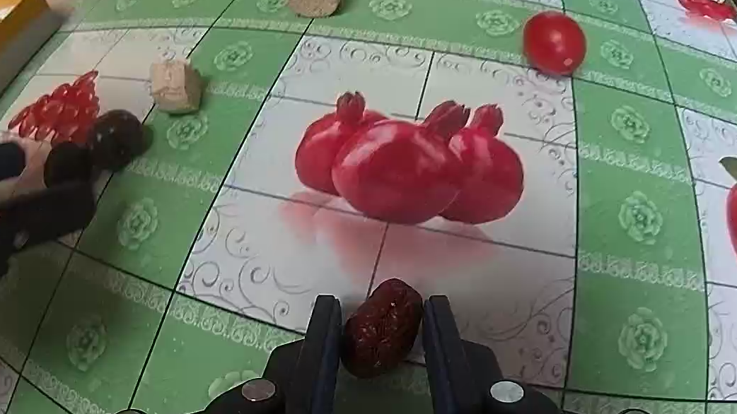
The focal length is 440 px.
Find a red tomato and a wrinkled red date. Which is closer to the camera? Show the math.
Red tomato: pixel (554, 44), depth ≈ 17.1 cm
Wrinkled red date: pixel (381, 328), depth ≈ 11.7 cm
Comparison: 11.7 < 17.1
Closer: wrinkled red date
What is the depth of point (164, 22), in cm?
23.1
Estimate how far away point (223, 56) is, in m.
0.206
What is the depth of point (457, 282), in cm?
13.8
